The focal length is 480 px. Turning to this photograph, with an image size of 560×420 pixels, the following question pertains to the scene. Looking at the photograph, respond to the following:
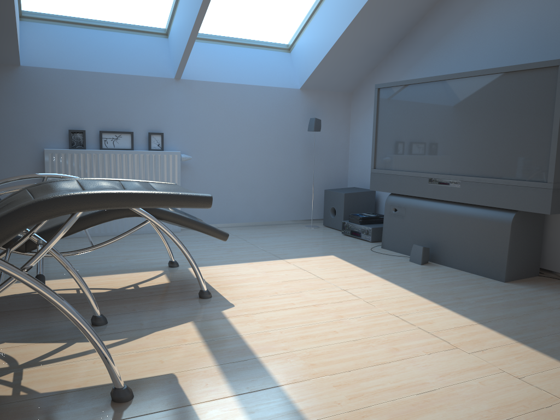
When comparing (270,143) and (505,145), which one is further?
(270,143)

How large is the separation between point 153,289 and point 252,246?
1405 millimetres

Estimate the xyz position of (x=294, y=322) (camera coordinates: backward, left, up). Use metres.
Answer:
(-2.44, -0.07, -0.57)

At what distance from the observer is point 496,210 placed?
11.1ft

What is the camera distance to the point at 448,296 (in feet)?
9.67

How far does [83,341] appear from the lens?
214 cm

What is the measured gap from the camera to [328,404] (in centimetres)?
167

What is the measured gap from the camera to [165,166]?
15.4ft

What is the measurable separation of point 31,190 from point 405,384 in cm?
168

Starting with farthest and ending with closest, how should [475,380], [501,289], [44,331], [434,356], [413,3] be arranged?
[413,3] > [501,289] > [44,331] > [434,356] > [475,380]

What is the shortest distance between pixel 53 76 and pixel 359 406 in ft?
12.9

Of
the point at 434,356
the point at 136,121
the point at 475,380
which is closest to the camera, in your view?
the point at 475,380

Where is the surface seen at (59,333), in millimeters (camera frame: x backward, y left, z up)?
(-2222, 1011, -567)

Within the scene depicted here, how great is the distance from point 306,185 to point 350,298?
111 inches

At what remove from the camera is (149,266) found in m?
3.46

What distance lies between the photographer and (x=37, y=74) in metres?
4.22

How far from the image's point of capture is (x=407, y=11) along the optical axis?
4415 mm

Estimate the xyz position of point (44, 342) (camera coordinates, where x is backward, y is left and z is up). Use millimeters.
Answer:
(-2123, 1030, -580)

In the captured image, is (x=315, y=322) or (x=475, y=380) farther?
(x=315, y=322)

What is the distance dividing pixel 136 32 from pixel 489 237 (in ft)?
12.3

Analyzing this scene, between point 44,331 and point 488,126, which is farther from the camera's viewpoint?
point 488,126

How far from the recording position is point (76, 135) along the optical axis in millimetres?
4381

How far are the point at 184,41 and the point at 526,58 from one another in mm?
2820
